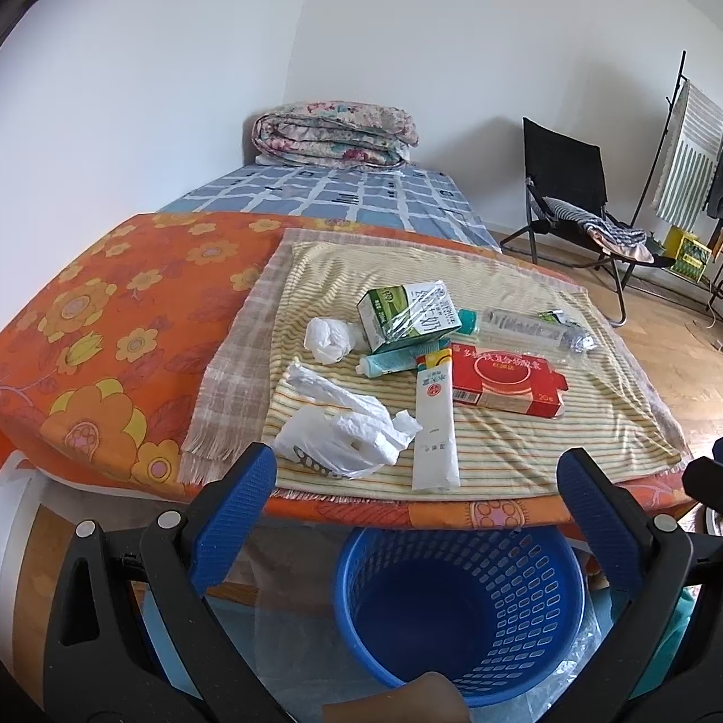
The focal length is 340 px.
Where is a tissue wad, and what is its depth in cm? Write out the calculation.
Position in the image: (328, 342)
Edge pixels: (331, 363), (336, 319)
Apparent size = √((336 − 331)² + (363 − 319)²) = 44 px
Real size ≈ 4.7 cm
Distance = focal length × real size ÷ apparent size = 340 × 4.7 ÷ 44 = 36.3 cm
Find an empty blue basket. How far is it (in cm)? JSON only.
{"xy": [462, 601], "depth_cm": 43.3}
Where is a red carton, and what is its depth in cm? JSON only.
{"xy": [504, 379], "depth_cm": 36.9}
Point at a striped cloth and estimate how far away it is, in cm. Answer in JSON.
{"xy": [523, 445], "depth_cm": 33.6}
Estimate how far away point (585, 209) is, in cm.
154.6
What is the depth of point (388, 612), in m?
0.409
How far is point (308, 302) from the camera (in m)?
0.438
